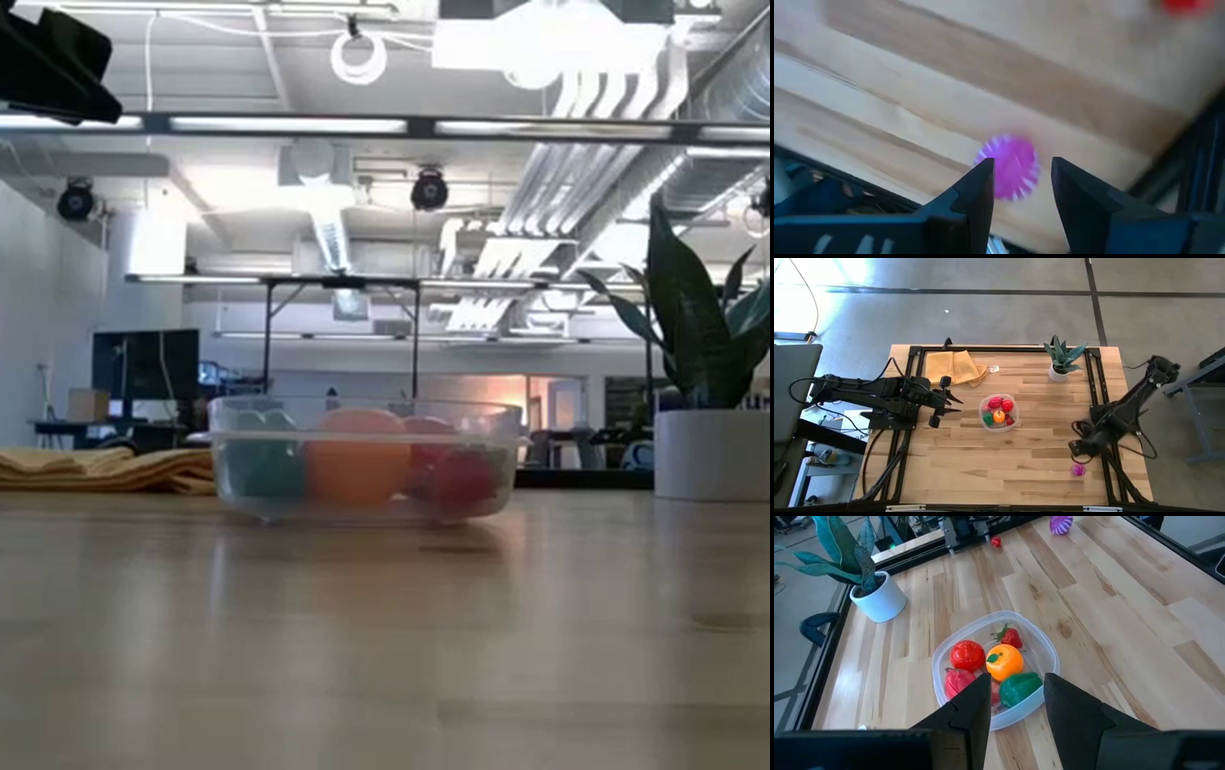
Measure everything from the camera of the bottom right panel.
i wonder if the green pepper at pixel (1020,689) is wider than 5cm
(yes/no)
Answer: No
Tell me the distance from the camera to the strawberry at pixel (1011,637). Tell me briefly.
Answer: That's 35.6cm.
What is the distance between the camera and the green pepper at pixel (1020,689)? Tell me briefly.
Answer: The camera is 27.3cm from the green pepper at pixel (1020,689).
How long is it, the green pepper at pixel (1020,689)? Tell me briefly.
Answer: I make the green pepper at pixel (1020,689) about 5.7cm.
